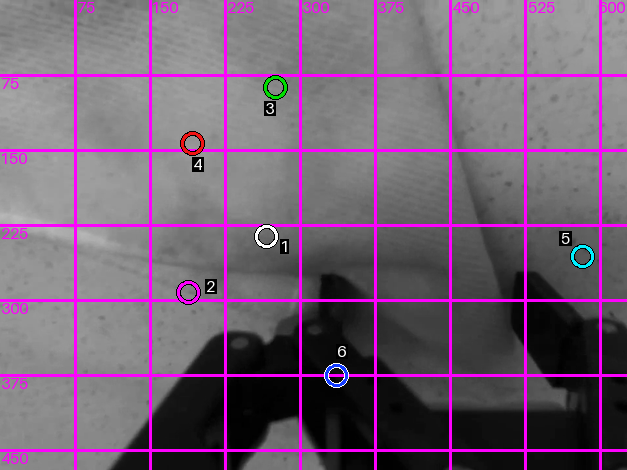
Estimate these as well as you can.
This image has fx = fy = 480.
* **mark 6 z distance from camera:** 9.7 centimeters
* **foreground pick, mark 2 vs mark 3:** mark 3
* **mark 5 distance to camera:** 16.6 centimeters
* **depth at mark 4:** 14.3 centimeters
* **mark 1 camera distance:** 14.4 centimeters
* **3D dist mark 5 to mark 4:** 13.8 centimeters
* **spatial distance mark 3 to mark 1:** 4.3 centimeters
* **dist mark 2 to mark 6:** 9.2 centimeters
